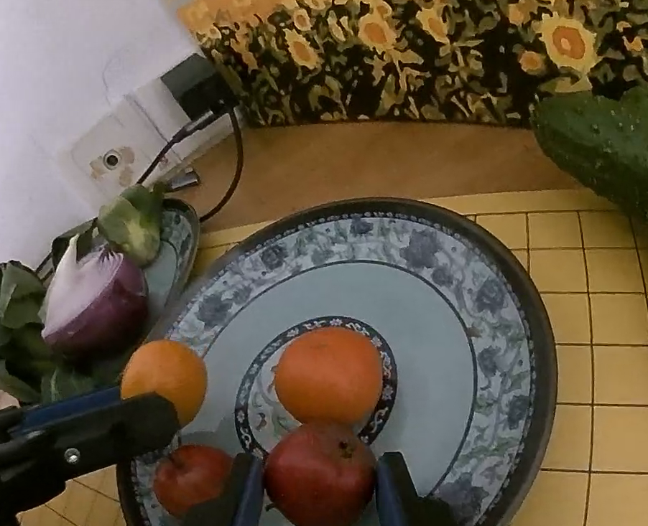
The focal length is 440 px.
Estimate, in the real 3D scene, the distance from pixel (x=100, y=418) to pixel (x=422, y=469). 101 millimetres
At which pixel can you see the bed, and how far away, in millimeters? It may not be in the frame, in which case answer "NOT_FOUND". NOT_FOUND
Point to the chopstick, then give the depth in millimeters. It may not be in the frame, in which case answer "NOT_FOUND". NOT_FOUND
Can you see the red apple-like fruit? Yes
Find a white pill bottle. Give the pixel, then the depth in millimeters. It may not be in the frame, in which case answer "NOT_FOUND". NOT_FOUND
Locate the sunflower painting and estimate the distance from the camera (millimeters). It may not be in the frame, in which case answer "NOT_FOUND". (x=537, y=14), 172 millimetres
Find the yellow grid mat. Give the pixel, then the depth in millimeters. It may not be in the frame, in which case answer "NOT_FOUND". (x=608, y=517), 91 millimetres
